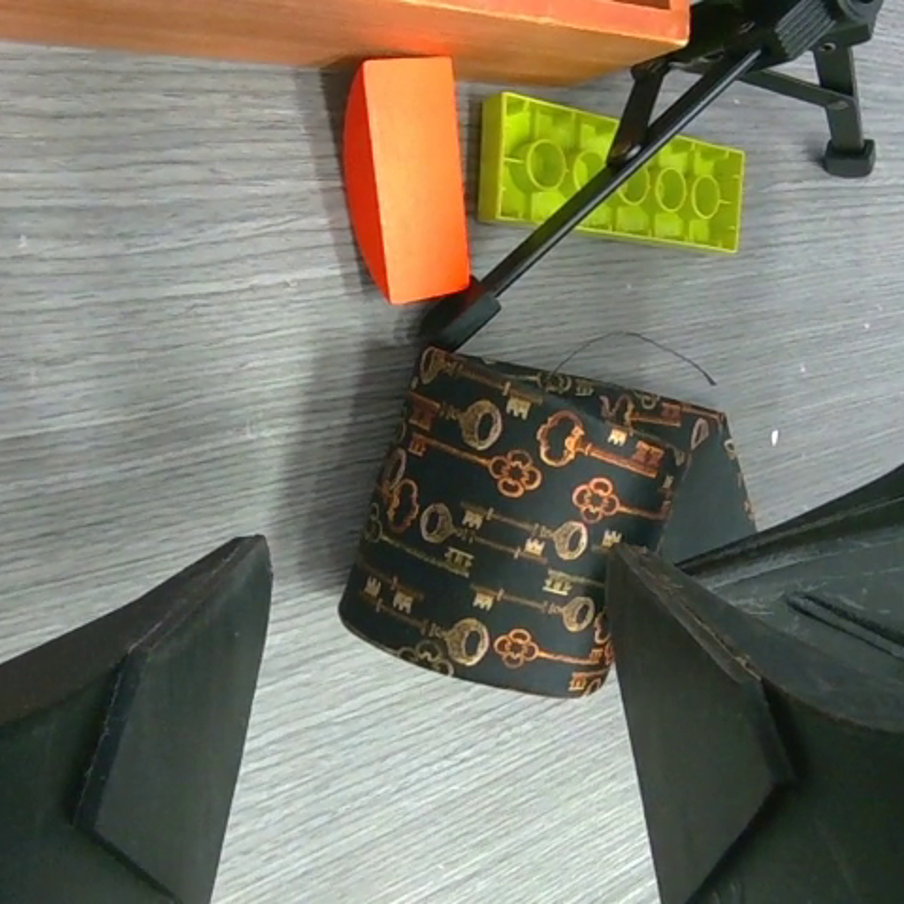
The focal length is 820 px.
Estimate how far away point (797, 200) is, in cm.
29.6
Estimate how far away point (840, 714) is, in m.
0.07
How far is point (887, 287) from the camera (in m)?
0.34
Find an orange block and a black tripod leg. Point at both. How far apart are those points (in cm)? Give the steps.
Orange block: pixel (400, 127), depth: about 18.6 cm
Black tripod leg: pixel (462, 311), depth: about 20.4 cm
Offset in the image plane: about 4.2 cm
Depth offset = 20.4 - 18.6 = 1.8 cm
Distance = sqrt(offset in the image plane^2 + depth offset^2) = sqrt(4.2^2 + 1.8^2) = 4.6 cm
